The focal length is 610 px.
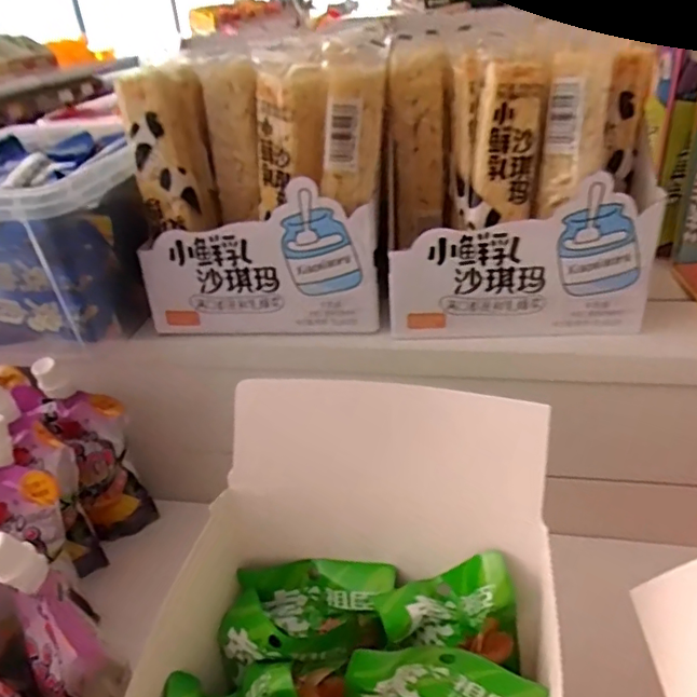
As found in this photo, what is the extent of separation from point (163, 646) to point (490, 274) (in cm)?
26.6

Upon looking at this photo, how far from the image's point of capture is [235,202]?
0.427 metres

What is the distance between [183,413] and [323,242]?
6.75 inches

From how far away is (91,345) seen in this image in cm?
39.8

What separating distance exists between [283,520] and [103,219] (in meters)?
0.211

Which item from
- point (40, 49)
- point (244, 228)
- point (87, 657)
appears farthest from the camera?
point (40, 49)

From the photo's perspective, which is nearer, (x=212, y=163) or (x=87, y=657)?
(x=87, y=657)

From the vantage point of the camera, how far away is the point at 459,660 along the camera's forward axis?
281 mm

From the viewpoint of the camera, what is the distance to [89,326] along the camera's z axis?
0.384 m

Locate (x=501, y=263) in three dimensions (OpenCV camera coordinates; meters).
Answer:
(0.091, -0.051, 0.363)

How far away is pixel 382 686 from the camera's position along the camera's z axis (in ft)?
0.953

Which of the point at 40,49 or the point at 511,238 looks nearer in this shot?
the point at 511,238

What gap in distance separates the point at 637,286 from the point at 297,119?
224mm

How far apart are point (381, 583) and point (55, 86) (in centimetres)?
230.2

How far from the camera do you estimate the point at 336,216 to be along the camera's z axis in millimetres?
364

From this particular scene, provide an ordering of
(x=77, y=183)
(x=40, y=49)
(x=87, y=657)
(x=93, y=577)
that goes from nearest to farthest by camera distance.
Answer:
(x=87, y=657) → (x=77, y=183) → (x=93, y=577) → (x=40, y=49)

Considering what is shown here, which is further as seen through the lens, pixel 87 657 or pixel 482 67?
pixel 482 67

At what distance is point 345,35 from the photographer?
1.322ft

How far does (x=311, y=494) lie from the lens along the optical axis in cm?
33.7

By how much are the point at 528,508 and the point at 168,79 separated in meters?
0.325

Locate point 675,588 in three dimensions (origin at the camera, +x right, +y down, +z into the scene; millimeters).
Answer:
(152, 111, 282)

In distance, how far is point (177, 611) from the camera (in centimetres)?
29.9

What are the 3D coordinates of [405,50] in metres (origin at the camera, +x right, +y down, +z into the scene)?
(0.036, -0.188, 0.384)
